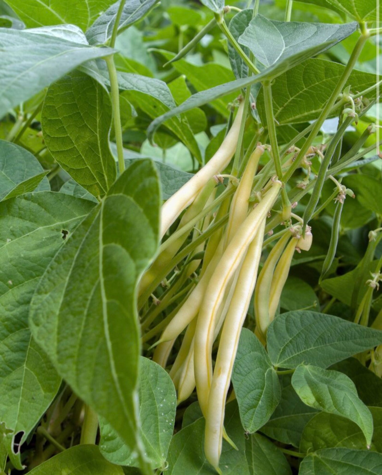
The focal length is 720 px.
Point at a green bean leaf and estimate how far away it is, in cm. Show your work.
Position in the image: (255, 382)
Endpoints: (249, 330), (258, 428)
Span in pixels = √((258 - 249)² + (428 - 330)²) = 98 px
Real span ≈ 5.5 cm
Distance = focal length · real span / span in pixels = 720 · 5.5 / 98 = 40.4 cm
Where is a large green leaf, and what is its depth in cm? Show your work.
Position in the image: (103, 298)
Endpoints: (86, 402), (131, 165)
Span in pixels = √((131 - 86)² + (402 - 165)²) = 241 px
Real span ≈ 10.2 cm
Distance = focal length · real span / span in pixels = 720 · 10.2 / 241 = 30.5 cm
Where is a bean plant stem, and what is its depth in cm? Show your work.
Position in the image: (329, 104)
Endpoints: (286, 181), (367, 33)
Span in pixels = √((367 - 286)² + (181 - 33)²) = 169 px
Real span ≈ 8.7 cm
Distance = focal length · real span / span in pixels = 720 · 8.7 / 169 = 37.1 cm
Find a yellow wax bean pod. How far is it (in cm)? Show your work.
Position in the image: (229, 348)
Endpoints: (208, 460), (263, 221)
Span in pixels = √((263 - 208)² + (460 - 221)²) = 245 px
Real span ≈ 12.7 cm
Distance = focal length · real span / span in pixels = 720 · 12.7 / 245 = 37.3 cm
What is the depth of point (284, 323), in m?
0.442
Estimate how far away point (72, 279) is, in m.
0.326
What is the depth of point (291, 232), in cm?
41.9
